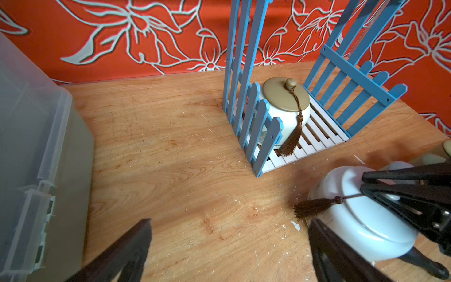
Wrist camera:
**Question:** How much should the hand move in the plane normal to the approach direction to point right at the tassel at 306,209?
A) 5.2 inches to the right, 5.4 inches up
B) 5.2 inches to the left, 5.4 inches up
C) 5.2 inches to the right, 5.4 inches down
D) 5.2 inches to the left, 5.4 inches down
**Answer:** C

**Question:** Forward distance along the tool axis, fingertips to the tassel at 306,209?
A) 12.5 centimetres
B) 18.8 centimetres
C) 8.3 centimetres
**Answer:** A

